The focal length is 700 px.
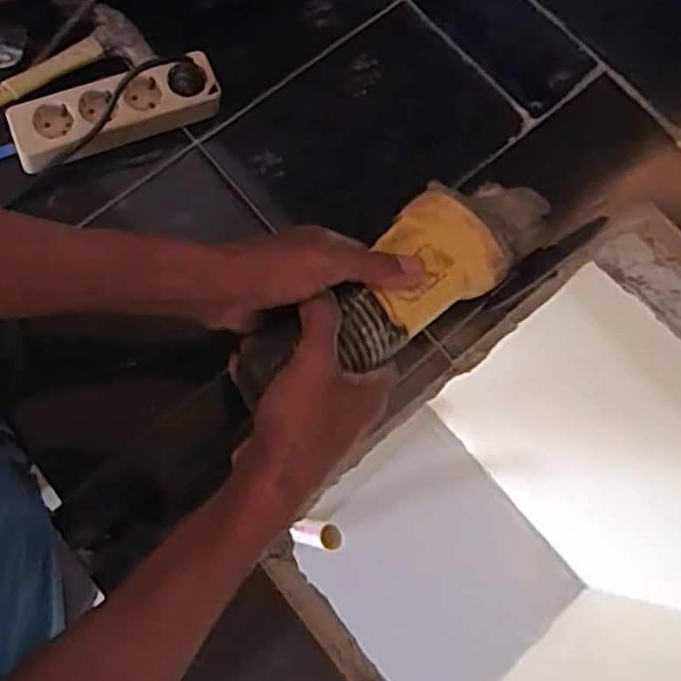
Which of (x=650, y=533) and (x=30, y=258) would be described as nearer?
(x=30, y=258)

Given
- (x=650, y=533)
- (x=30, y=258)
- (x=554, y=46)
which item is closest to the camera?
(x=30, y=258)

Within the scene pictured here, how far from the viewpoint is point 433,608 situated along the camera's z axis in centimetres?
138.8

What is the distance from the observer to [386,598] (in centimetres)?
136.5

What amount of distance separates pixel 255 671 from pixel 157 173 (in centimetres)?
43.0

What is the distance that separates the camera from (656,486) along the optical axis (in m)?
1.289

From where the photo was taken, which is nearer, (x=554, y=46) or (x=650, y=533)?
(x=554, y=46)

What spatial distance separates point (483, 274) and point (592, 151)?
205mm

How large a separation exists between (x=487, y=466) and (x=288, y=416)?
119.6 cm

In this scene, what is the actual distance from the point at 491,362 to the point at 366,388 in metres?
0.939

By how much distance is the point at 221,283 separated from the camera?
432mm

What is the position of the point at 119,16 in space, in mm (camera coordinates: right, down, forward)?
(-223, -330, 642)

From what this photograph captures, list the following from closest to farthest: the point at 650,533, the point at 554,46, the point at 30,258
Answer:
1. the point at 30,258
2. the point at 554,46
3. the point at 650,533

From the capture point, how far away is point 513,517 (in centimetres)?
157.5

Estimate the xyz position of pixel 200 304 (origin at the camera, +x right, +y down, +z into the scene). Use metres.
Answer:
(-0.091, -0.025, 0.436)

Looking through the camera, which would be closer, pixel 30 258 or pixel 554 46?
pixel 30 258

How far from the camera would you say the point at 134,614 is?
1.214ft

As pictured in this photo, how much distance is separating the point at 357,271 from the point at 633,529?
1036 millimetres

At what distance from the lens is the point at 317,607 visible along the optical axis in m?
0.539

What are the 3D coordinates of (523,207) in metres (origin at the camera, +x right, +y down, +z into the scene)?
(0.117, -0.096, 0.516)

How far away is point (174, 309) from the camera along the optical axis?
43.1cm

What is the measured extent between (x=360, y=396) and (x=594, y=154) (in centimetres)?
32.3

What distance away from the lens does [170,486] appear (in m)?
0.501
